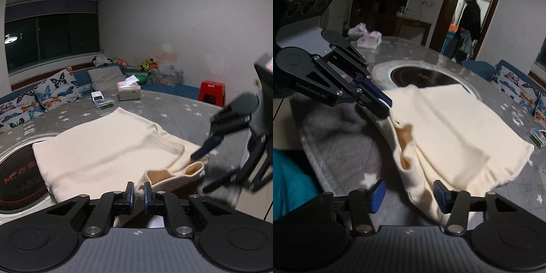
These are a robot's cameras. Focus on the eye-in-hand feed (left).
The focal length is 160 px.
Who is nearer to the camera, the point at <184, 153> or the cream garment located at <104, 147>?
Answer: The point at <184, 153>.
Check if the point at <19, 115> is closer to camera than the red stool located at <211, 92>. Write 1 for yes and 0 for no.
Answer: 1
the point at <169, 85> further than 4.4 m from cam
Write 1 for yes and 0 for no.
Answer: 0
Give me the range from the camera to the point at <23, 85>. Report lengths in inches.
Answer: 67.3 in.
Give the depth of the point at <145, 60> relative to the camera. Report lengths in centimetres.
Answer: 248.9 cm.
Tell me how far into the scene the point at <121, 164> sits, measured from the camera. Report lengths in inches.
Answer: 9.7 in.
